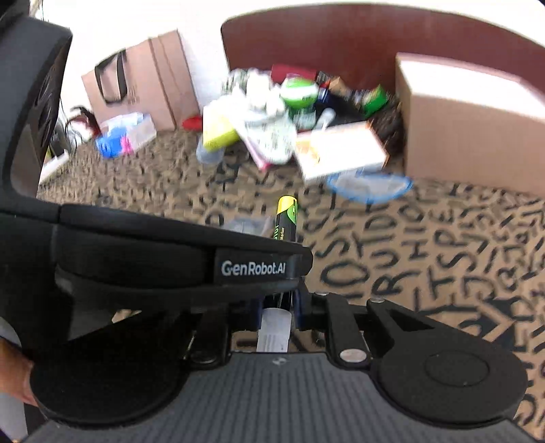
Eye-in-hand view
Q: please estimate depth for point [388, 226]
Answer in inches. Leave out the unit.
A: 9.6
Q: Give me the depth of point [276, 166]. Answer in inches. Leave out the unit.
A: 14.1
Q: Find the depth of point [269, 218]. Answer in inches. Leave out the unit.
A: 11.0
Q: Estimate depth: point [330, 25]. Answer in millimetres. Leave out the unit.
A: 396
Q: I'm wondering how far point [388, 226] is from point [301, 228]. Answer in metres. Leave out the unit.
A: 0.090
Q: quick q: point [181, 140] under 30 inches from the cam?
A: Yes.
